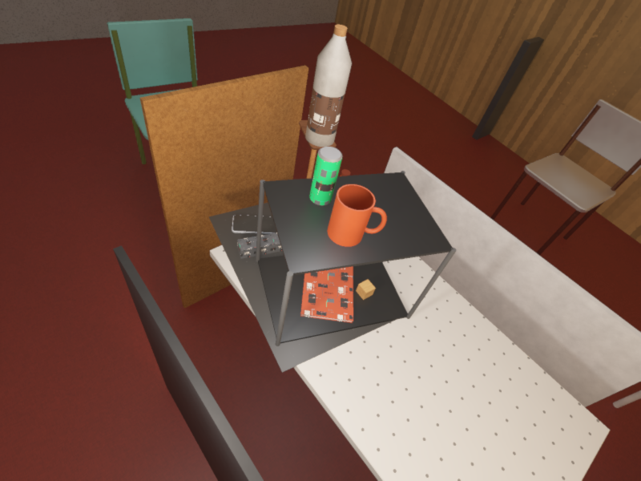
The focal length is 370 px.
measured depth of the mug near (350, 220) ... 0.75 m
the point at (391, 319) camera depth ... 1.07 m
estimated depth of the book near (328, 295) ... 1.08 m
